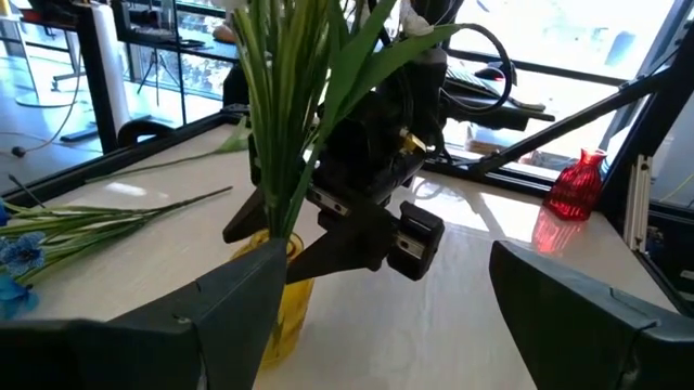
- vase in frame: YES.
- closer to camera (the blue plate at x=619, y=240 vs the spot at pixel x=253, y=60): No blue plate visible.
